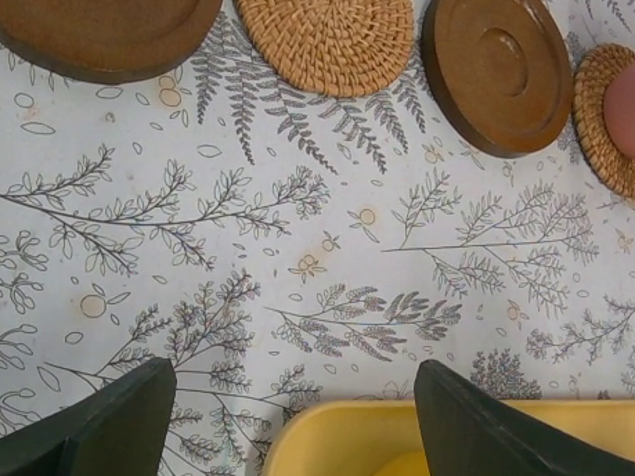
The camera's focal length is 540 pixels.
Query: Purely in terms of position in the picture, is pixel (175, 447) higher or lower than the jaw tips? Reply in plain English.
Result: Pixel (175, 447) is lower in the picture.
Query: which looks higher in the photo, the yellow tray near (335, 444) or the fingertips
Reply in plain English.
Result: In the photo, the fingertips appear higher than the yellow tray near (335, 444).
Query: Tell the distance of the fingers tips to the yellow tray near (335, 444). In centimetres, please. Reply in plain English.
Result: Approximately 10.4 cm.
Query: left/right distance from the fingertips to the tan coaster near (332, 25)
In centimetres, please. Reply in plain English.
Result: Approximately 1.7 cm right.
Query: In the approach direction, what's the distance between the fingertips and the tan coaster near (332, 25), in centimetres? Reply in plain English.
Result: It's 18.7 cm.
